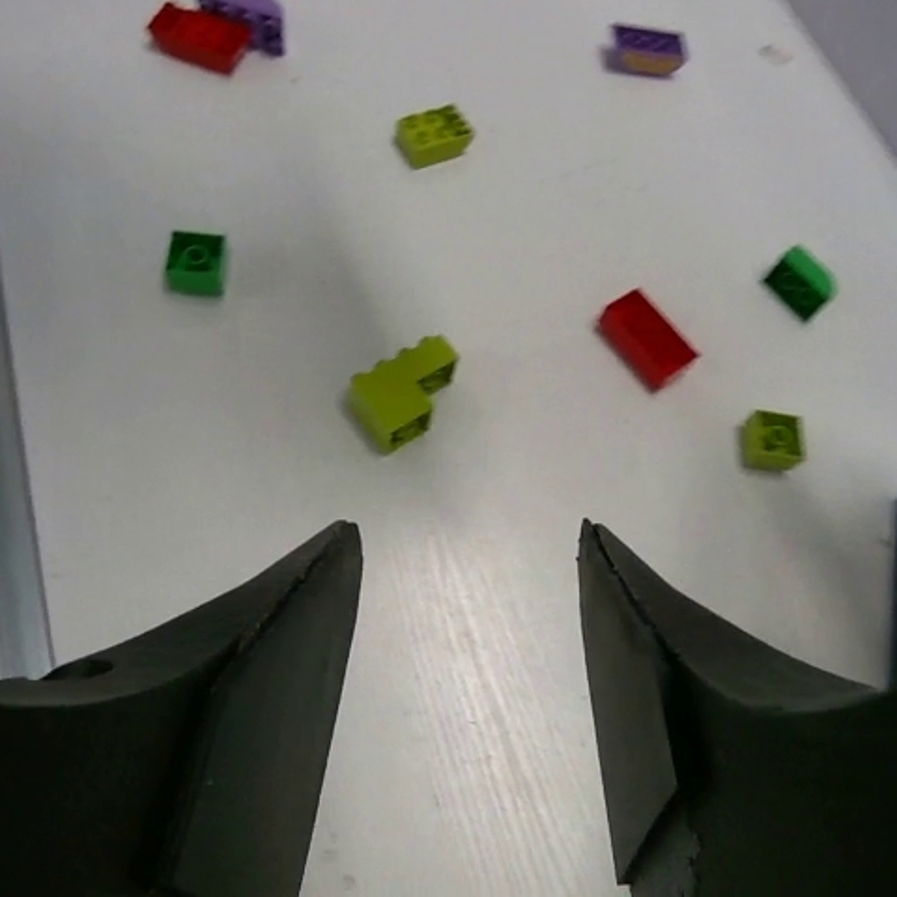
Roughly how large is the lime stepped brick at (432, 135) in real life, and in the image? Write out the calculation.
Real span ~ 5.2 cm
Edge pixels: (399, 145), (469, 126)
Span in the image = sqrt((469 - 399)**2 + (145 - 126)**2) = 73 px
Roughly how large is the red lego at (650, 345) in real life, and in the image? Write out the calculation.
Real span ~ 6.3 cm
Edge pixels: (612, 303), (676, 374)
Span in the image = sqrt((676 - 612)**2 + (374 - 303)**2) = 96 px
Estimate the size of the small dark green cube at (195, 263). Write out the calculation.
Real span ~ 3.8 cm
Edge pixels: (192, 295), (199, 233)
Span in the image = sqrt((199 - 192)**2 + (295 - 233)**2) = 62 px
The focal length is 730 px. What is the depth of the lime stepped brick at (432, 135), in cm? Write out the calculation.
Depth = focal length * real span / span in the image = 730 * 5.2 / 73 = 52.0 cm
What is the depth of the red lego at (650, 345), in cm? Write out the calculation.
Depth = focal length * real span / span in the image = 730 * 6.3 / 96 = 47.9 cm
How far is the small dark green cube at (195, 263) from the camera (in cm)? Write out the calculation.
Depth = focal length * real span / span in the image = 730 * 3.8 / 62 = 44.7 cm
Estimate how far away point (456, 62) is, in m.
0.583
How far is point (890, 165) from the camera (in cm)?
63.8
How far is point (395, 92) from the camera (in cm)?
55.5
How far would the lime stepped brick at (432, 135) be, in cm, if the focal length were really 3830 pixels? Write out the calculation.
Depth = focal length * real span / span in the image = 3830 * 5.2 / 73 = 272.8 cm
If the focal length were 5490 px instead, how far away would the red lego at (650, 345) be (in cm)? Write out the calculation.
Depth = focal length * real span / span in the image = 5490 * 6.3 / 96 = 360.3 cm
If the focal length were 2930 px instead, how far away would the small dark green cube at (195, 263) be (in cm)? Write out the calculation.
Depth = focal length * real span / span in the image = 2930 * 3.8 / 62 = 179.6 cm
